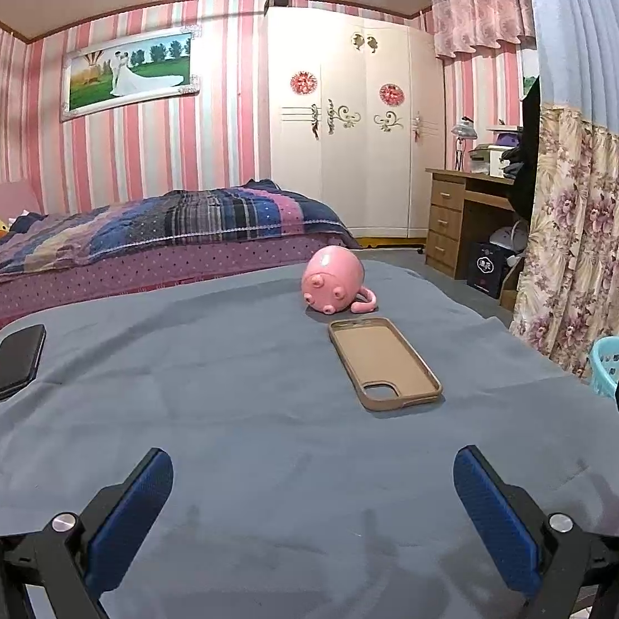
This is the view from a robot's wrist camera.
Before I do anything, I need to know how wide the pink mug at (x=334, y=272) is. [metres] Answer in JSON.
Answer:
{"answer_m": 0.084}
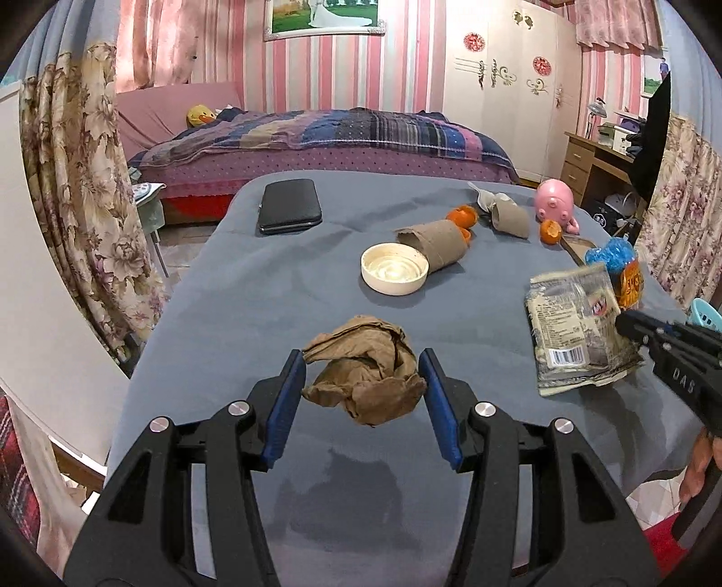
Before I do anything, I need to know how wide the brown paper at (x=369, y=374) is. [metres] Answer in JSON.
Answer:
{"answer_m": 0.048}
